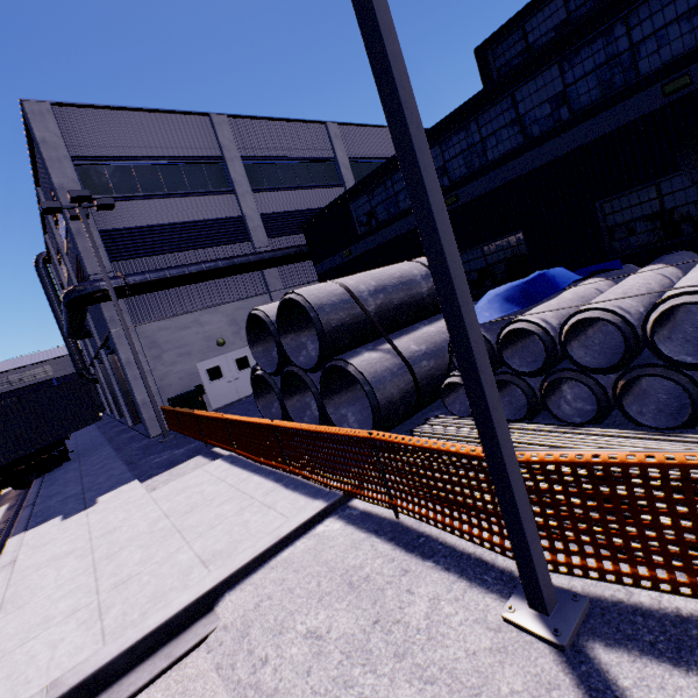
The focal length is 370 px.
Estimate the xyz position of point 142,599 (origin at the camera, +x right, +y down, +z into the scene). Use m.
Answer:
(-2.70, 3.28, 4.92)

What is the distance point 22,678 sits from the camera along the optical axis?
4.18 metres

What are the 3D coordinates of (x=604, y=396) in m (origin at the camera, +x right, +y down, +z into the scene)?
(3.90, 0.71, 5.70)

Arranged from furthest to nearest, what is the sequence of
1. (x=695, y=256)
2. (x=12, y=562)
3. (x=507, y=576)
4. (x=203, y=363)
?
(x=203, y=363) → (x=695, y=256) → (x=12, y=562) → (x=507, y=576)

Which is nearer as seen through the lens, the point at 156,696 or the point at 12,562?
the point at 156,696

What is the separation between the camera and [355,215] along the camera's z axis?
1659 cm

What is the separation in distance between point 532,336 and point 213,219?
697 inches

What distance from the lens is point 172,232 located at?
18390 mm

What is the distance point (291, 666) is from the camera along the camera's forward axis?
3.45m

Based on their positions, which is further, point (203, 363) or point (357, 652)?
point (203, 363)

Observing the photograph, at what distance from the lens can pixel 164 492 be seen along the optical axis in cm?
875

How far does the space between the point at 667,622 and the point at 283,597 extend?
11.8ft

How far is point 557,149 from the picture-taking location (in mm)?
9949

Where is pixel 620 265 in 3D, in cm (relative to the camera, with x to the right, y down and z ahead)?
(621, -191, 848)

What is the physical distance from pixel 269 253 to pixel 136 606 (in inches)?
681

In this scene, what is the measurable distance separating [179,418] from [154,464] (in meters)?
2.58

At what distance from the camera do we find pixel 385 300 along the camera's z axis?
9.48 m

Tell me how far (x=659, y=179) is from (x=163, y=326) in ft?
61.4

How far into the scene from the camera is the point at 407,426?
331 inches

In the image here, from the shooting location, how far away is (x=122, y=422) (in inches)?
1020

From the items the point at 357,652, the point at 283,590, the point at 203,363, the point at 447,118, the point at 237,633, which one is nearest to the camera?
the point at 357,652

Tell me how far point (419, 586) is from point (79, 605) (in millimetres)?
4830

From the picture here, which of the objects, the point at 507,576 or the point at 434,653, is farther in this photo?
the point at 507,576
